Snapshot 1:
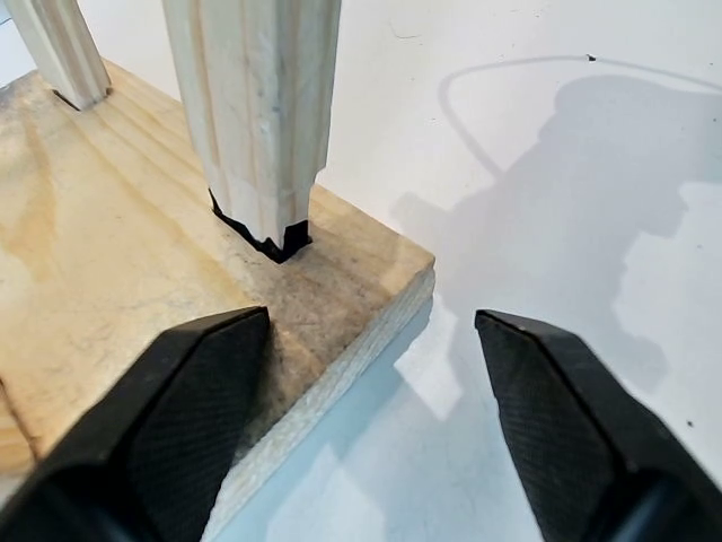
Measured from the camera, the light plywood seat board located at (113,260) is 11.3 centimetres away.
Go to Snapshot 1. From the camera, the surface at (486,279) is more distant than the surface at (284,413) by 5.3 centimetres.
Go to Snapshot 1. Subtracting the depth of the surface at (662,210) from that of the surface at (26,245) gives -3.2 centimetres.
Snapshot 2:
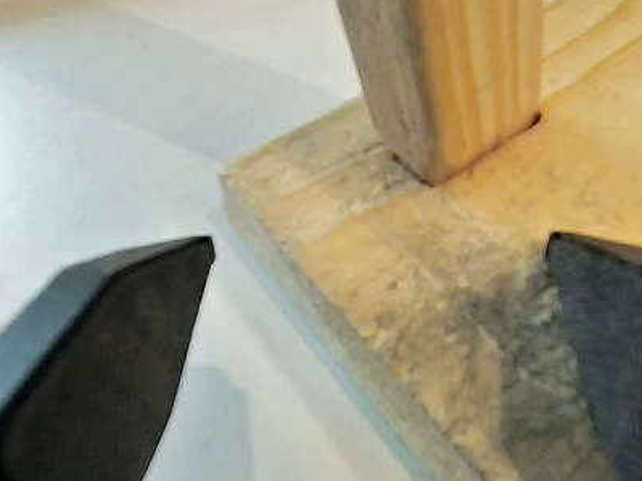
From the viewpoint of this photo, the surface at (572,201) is 10.7 centimetres away.
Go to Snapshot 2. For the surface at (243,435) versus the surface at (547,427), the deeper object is the surface at (243,435).
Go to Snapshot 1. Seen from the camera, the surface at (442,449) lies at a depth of 10.8 centimetres.
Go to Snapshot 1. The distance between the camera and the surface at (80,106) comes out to 16.4 centimetres.
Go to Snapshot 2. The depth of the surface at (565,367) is 8.7 centimetres.
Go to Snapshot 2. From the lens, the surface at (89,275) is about 7.3 centimetres away.
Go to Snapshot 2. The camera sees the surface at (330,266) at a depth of 10.3 centimetres.
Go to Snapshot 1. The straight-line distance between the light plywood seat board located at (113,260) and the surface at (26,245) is 3.6 centimetres.
